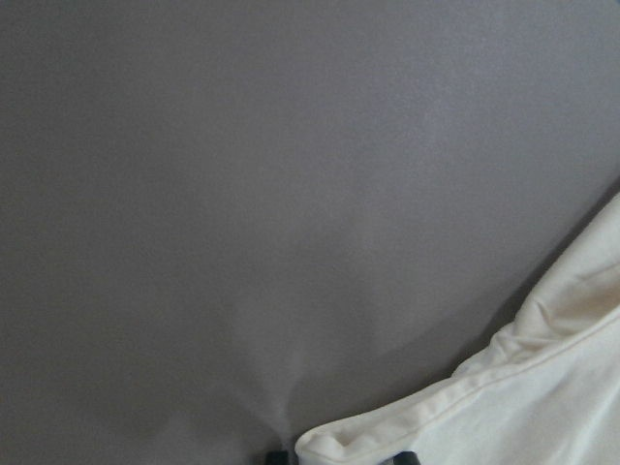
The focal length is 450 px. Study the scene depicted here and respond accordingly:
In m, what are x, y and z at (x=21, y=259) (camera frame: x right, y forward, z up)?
(-0.083, 0.129, -0.007)

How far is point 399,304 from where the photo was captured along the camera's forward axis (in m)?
0.17

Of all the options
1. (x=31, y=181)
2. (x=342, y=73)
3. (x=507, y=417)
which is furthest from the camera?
(x=507, y=417)

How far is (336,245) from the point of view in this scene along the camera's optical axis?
16.3cm

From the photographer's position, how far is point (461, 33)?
0.18 metres

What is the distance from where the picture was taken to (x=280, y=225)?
0.510 feet

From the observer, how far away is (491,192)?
0.600ft

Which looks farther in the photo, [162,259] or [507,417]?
[507,417]

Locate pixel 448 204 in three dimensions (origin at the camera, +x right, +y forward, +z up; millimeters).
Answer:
(54, 177, 12)

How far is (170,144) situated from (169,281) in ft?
0.14

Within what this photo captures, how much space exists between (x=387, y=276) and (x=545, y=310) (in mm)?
75

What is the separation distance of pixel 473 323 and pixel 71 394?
146 mm

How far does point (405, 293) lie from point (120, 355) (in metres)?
0.10

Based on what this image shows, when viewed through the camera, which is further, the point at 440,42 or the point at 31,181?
the point at 440,42

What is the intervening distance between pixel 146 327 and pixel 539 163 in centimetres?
16.6

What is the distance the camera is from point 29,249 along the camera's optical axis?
0.13m

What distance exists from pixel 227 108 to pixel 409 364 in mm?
115

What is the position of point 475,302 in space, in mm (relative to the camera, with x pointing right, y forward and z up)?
(66, 182, -27)

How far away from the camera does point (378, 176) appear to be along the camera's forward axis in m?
0.17

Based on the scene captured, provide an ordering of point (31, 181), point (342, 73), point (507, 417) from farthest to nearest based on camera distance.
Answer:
point (507, 417), point (342, 73), point (31, 181)

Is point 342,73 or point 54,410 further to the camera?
point 342,73

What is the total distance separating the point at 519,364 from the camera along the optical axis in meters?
0.18

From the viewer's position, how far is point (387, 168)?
0.17 m
